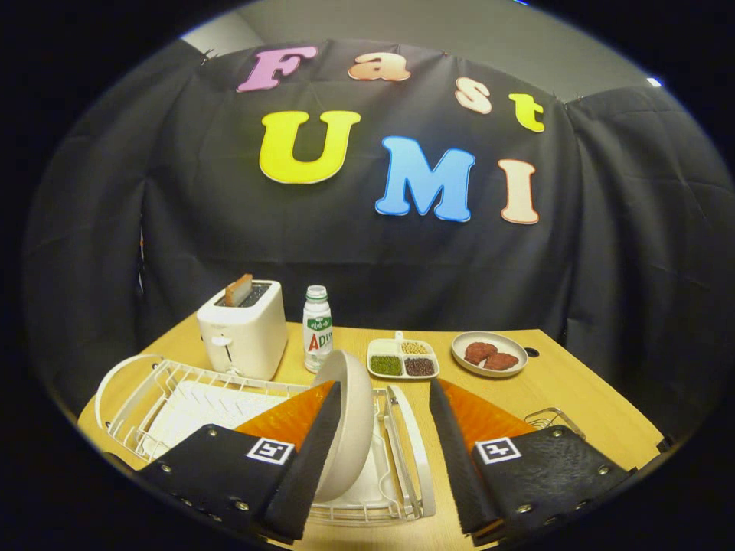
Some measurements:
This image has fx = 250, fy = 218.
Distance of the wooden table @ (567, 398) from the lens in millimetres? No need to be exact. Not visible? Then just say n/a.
Maybe 331 millimeters.

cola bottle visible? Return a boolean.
False

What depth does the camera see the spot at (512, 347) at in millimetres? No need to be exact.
It's about 548 millimeters away.

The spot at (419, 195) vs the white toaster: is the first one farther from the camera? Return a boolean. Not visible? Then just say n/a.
True.

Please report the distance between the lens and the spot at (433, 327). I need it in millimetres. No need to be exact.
Roughly 878 millimeters from the viewpoint.

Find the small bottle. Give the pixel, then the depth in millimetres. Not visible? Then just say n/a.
(317, 327), 420 millimeters

